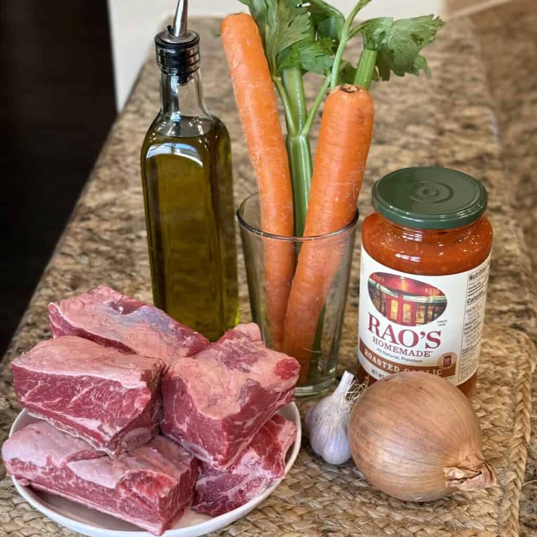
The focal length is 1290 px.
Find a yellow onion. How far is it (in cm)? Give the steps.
Position in the image: (418, 438)
Edge pixels: (357, 400), (492, 484)
Apparent size = sqrt((492 - 357)^2 + (484 - 400)^2) = 159 px
Actual size ≈ 10.5 cm
Distance = focal length * actual size / apparent size = 1290 * 10.5 / 159 = 85.2 cm
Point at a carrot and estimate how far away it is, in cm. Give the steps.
Position in the image: (264, 158)
Edge pixels: (243, 13), (280, 346)
Apparent size = sqrt((280 - 243)^2 + (346 - 13)^2) = 335 px
Actual size ≈ 24.3 cm
Distance = focal length * actual size / apparent size = 1290 * 24.3 / 335 = 93.6 cm
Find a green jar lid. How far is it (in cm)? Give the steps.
Position in the image: (429, 197)
Edge pixels: (372, 195), (486, 200)
Apparent size = sqrt((486 - 372)^2 + (200 - 195)^2) = 114 px
Actual size ≈ 7.9 cm
Distance = focal length * actual size / apparent size = 1290 * 7.9 / 114 = 89.4 cm
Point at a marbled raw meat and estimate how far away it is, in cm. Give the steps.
Position in the image: (124, 325)
Edge pixels: (48, 305), (206, 345)
Apparent size = sqrt((206 - 48)^2 + (345 - 305)^2) = 163 px
Actual size ≈ 11.4 cm
Distance = focal length * actual size / apparent size = 1290 * 11.4 / 163 = 90.2 cm
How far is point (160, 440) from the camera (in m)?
0.847
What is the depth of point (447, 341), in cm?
90.2
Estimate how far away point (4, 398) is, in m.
0.979
